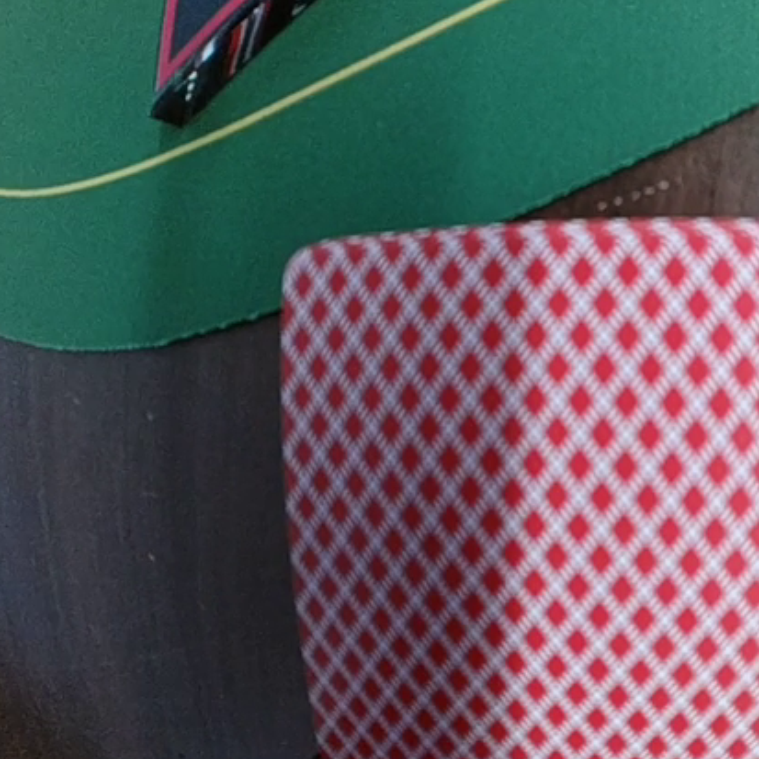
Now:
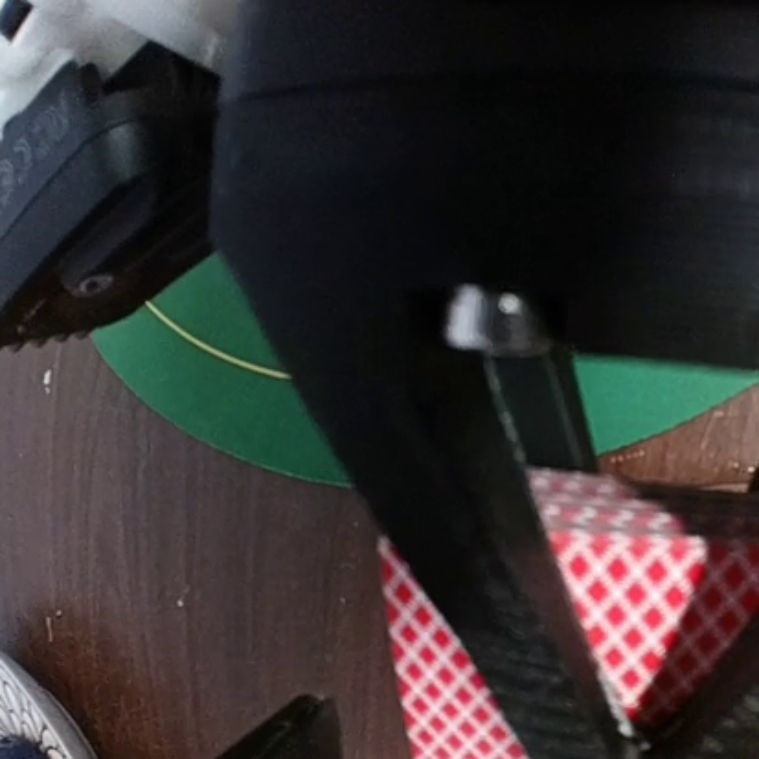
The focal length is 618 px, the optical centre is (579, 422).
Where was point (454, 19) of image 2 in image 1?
out of view
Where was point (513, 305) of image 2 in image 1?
out of view
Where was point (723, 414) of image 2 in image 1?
out of view
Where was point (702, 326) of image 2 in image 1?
moved
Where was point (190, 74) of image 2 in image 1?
out of view
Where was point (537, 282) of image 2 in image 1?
moved
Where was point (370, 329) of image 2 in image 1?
out of view
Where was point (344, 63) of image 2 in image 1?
out of view
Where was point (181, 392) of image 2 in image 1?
out of view
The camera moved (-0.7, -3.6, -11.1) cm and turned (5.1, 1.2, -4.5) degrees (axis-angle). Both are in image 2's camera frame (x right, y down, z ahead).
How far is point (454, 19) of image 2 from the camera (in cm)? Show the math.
Same point in image 1: out of view, so can't triangulate
Depth by eye ≈ 2.6 cm
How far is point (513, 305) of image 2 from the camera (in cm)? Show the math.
Same point in image 1: out of view, so can't triangulate
Depth by eye ≈ 3.6 cm
